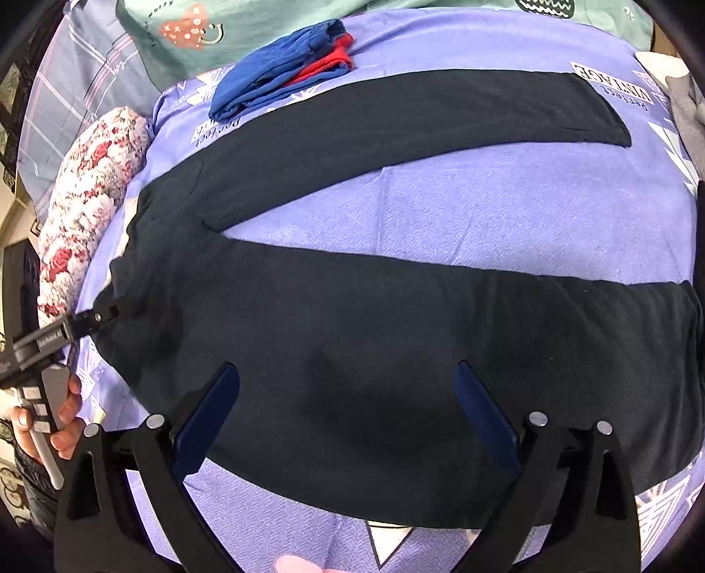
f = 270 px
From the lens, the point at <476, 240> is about 5.9 in away.
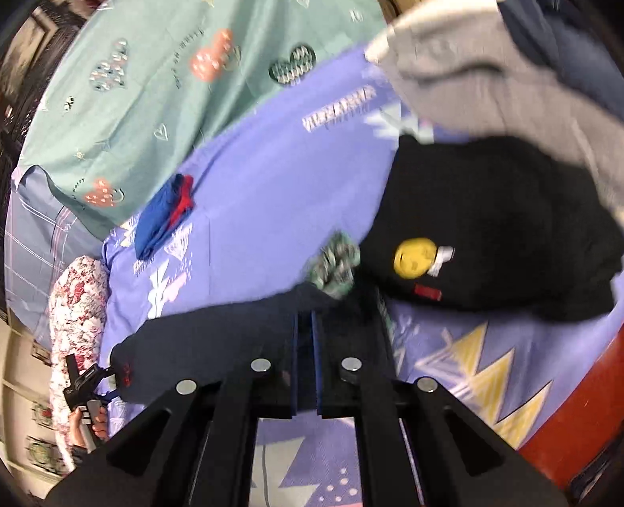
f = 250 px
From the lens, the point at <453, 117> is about 10.6 in away.
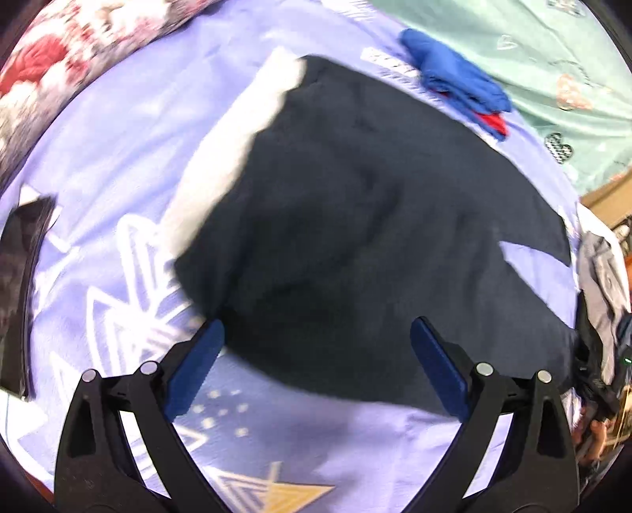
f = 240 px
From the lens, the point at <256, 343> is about 4.6 in away.
